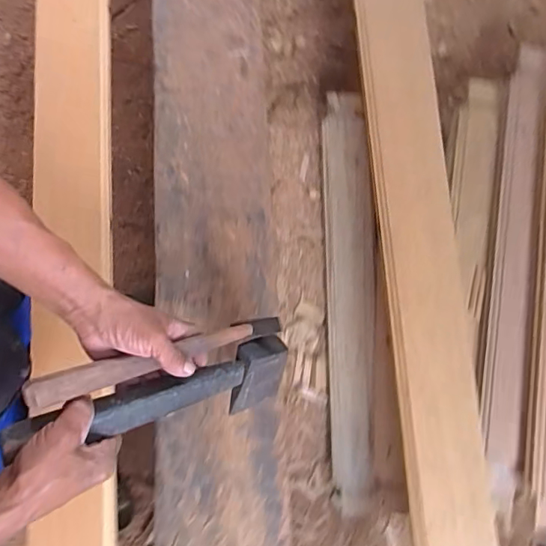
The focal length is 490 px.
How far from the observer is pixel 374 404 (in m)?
0.80

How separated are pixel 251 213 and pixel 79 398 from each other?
376 mm

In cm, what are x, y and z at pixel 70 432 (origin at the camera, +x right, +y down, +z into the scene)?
(-18.3, 14.4, 43.9)

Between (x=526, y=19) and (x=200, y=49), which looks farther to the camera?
(x=526, y=19)

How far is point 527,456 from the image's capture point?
79.4 cm

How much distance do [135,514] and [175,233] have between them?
0.81 metres

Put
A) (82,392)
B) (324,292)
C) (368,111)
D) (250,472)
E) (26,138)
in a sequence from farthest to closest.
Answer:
1. (26,138)
2. (324,292)
3. (368,111)
4. (250,472)
5. (82,392)

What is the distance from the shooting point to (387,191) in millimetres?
751

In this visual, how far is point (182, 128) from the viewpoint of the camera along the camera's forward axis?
74.2 centimetres

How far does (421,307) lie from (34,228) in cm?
51.4

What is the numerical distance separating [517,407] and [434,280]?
292 mm

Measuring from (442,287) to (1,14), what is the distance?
4.949ft

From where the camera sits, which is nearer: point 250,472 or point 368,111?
point 250,472

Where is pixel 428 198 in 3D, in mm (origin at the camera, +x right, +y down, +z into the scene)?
(231, -112, 732)

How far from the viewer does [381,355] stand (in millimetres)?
816

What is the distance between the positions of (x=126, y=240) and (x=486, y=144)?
92.7 centimetres

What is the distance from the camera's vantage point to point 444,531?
0.64 metres

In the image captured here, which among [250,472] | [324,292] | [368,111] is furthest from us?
[324,292]

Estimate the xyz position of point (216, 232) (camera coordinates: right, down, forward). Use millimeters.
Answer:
(-86, -61, 728)

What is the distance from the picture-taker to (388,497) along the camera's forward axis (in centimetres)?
78.0

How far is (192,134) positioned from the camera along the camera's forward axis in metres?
0.74

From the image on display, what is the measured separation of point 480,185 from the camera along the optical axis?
33.12 inches
